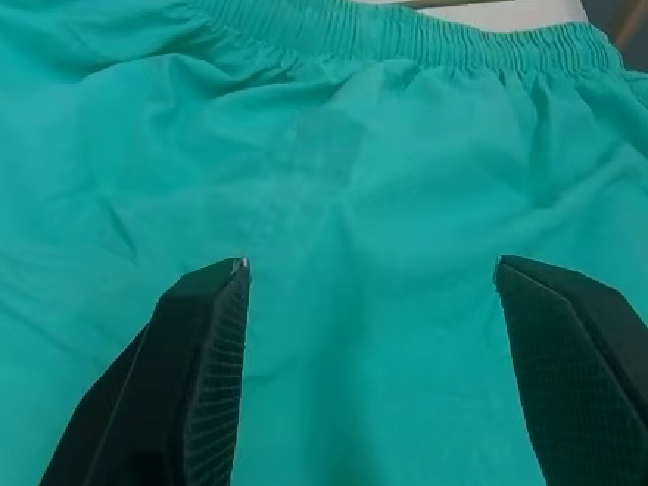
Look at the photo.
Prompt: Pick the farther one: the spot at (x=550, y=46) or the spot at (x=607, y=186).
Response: spot at (x=550, y=46)

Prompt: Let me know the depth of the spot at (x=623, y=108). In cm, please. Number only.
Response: 24.0

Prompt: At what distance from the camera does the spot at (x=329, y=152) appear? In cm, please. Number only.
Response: 20.7

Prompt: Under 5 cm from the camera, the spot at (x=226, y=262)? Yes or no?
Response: No

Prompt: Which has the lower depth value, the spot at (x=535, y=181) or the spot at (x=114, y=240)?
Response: spot at (x=114, y=240)

